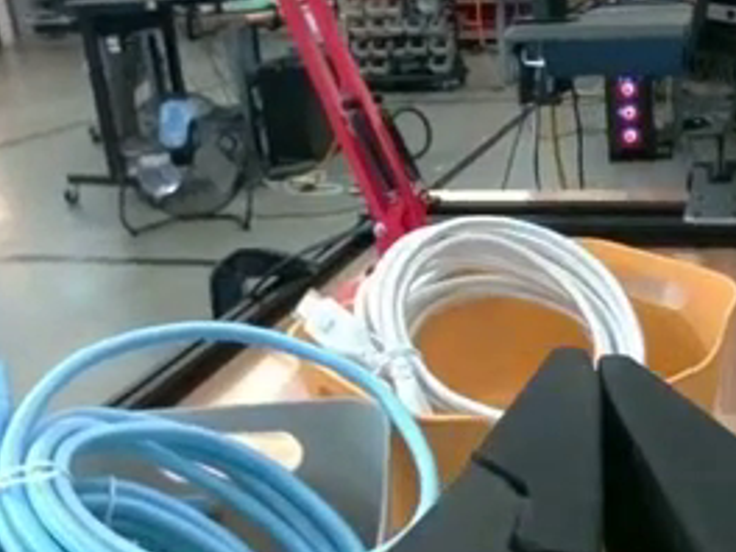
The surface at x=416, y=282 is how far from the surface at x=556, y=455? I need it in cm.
Just about 32.9 centimetres.
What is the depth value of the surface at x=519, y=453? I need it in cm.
Looks like 7.8 centimetres.
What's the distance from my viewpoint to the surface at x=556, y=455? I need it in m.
Looks like 0.077 metres.
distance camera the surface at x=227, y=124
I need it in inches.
Approximately 146.9 inches.
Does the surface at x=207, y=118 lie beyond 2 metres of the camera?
yes
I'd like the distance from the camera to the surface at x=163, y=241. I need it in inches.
I'd say 124.6 inches.
